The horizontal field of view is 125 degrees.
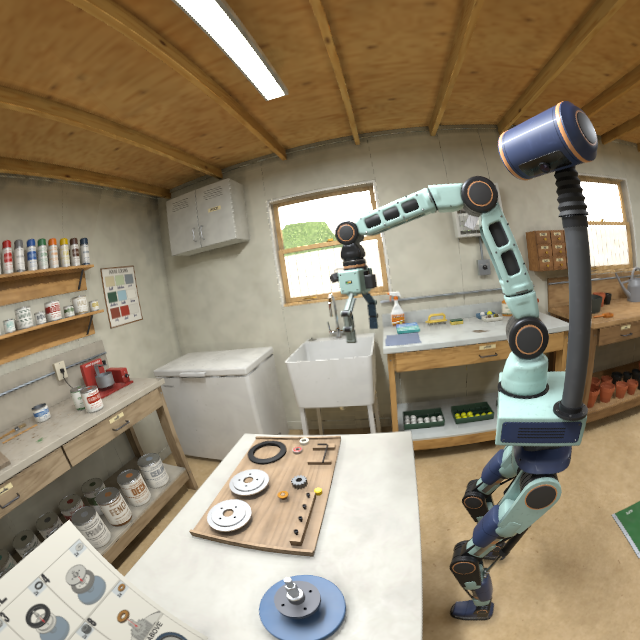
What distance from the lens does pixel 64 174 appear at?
126.8 centimetres

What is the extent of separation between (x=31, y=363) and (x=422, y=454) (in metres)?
2.75

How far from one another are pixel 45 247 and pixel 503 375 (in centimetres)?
233.4

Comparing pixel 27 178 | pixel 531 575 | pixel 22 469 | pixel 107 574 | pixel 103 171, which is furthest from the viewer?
pixel 103 171

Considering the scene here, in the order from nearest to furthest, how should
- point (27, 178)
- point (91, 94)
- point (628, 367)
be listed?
point (91, 94) < point (27, 178) < point (628, 367)

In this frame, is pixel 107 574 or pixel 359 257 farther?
pixel 359 257

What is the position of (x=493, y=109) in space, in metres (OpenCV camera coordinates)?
(1.261, -1.529, 1.488)

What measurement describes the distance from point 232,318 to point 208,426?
965 mm

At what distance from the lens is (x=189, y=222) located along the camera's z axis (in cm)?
218.2

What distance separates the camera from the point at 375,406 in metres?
2.26

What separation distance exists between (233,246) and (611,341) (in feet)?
10.01

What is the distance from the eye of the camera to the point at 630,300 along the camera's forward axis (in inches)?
60.02

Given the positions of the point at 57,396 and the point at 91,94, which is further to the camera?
the point at 57,396

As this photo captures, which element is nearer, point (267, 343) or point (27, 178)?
point (27, 178)

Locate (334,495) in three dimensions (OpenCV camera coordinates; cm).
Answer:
(3.6, 43.9, 64.6)

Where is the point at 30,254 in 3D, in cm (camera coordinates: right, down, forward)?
(-173.2, -39.2, 111.9)

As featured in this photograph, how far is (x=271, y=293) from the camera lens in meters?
2.42

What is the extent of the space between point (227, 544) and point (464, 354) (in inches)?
62.05

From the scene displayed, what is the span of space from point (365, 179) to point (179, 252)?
1.63 m

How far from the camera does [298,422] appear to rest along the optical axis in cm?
259.8

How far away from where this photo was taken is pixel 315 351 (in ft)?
7.57

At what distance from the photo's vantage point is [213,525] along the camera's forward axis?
0.53 metres

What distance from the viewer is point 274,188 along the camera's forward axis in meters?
2.24
